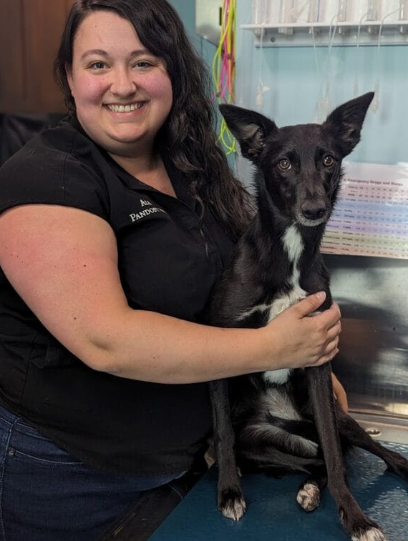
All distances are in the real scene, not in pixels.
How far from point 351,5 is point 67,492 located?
120cm

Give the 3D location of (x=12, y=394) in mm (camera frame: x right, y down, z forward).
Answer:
(-322, 209, 1102)

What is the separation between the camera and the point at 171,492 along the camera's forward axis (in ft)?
3.77

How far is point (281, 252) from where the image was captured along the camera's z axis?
1.18m

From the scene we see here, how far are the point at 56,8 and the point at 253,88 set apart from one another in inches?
108

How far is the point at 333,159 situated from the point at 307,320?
1.14 ft

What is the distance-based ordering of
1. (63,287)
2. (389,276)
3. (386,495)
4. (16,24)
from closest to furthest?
(63,287), (386,495), (389,276), (16,24)

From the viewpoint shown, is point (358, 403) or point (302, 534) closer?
point (302, 534)

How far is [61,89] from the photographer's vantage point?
126 centimetres

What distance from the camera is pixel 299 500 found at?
3.46ft

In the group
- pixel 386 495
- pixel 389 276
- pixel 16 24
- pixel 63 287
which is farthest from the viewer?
pixel 16 24

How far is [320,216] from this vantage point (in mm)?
1148

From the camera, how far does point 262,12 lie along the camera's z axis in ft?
5.04

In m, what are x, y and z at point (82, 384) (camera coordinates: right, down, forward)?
(-0.20, 0.19, 1.07)

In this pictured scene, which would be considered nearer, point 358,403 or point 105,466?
point 105,466

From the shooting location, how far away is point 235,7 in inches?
62.7

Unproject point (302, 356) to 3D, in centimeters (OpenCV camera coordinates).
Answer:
(16, 14, 104)

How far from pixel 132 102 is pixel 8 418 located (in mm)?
576

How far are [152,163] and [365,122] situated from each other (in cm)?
60

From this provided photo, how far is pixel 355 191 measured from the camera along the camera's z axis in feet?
5.10

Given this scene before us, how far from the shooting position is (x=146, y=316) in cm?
95

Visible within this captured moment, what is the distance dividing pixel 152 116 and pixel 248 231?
282mm

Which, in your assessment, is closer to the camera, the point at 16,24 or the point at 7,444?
the point at 7,444
